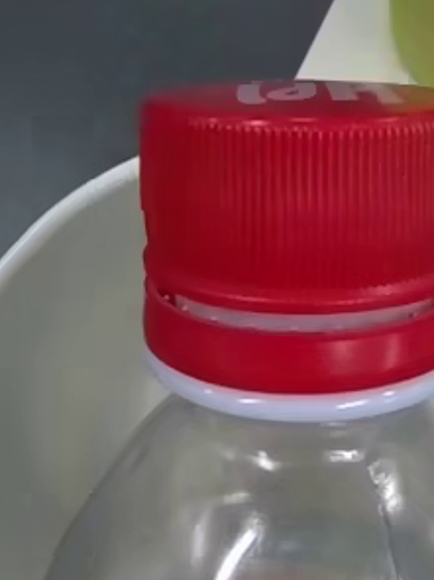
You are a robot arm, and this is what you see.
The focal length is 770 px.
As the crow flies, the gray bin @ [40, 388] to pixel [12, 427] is 2.2 centimeters.
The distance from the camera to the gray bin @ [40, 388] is 30.3 centimeters.
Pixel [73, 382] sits 33.1 centimeters from the camera.
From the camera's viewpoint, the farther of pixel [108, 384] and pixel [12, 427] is pixel [108, 384].
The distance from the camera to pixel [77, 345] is 31.8 centimeters.
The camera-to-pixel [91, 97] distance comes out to 127.7 centimeters.
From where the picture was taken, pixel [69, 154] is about 126.9 centimeters away.
